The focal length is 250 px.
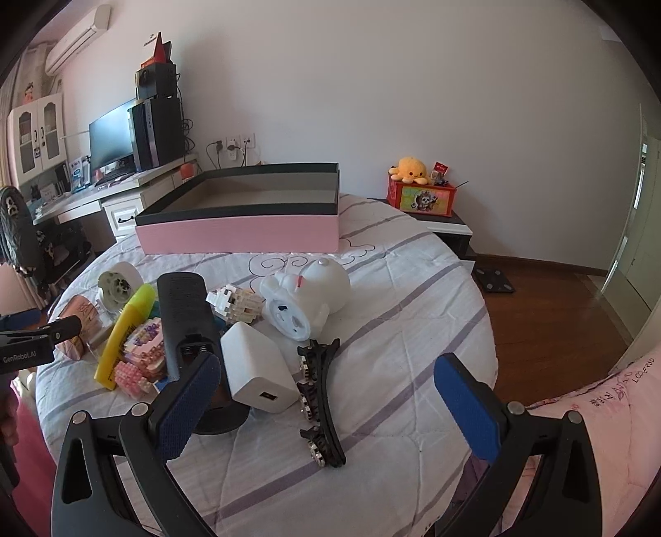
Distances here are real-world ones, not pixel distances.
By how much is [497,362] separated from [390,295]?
113 millimetres

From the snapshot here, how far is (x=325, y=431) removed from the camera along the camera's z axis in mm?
121

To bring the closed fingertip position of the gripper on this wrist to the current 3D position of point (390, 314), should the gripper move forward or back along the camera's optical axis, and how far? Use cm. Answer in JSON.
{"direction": "forward", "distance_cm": 7.7}

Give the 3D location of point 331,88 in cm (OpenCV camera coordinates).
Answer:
(3.2, -98.7, 101.9)

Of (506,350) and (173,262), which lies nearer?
(173,262)

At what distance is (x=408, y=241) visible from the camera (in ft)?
1.012

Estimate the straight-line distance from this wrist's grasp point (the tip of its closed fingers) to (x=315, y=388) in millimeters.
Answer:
33

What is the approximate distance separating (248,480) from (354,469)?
0.058 meters

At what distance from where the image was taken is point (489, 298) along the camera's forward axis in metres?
1.280

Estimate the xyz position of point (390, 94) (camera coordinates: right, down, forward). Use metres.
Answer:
(0.332, -0.967, 1.018)

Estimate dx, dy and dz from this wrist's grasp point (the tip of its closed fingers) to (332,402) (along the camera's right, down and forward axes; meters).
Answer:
(0.003, 0.037, 0.016)

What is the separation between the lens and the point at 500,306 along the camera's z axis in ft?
4.017

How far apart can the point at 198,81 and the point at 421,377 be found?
1.634 meters

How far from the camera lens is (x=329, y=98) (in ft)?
3.460

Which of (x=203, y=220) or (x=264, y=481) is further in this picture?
(x=203, y=220)

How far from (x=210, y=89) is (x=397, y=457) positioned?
5.283 ft

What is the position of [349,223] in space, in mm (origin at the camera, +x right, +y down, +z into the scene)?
(33, -83, 350)

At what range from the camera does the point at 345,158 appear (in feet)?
4.106

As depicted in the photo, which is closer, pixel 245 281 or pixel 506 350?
pixel 245 281

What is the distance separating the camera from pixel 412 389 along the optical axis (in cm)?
14.9

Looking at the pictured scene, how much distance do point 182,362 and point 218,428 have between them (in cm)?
4.5

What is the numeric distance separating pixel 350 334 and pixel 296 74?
1.364 m

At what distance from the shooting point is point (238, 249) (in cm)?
29.4

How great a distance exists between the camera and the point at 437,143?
3.774ft

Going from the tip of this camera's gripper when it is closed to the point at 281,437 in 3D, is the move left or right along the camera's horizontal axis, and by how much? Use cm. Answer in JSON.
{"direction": "left", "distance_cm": 2.6}

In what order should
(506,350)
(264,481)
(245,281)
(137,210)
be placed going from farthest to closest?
1. (506,350)
2. (137,210)
3. (245,281)
4. (264,481)

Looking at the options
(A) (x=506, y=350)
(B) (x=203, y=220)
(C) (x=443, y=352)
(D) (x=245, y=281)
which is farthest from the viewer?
(A) (x=506, y=350)
